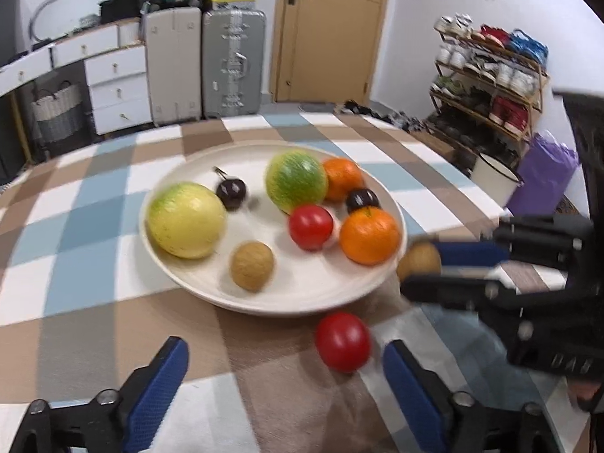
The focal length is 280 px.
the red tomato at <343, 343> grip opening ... 2.7cm
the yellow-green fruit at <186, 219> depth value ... 15.1cm
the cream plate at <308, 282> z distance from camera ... 17.7cm
